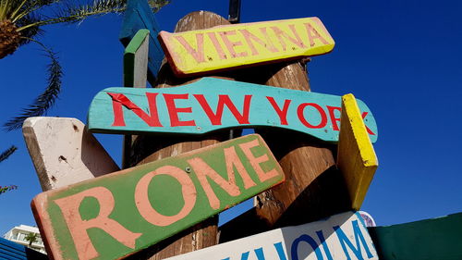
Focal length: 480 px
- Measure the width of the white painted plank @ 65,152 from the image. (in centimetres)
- 18cm
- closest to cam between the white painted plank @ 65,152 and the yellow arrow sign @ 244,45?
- the white painted plank
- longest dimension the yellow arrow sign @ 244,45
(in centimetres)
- 48cm
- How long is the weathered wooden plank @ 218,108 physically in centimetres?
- 73cm
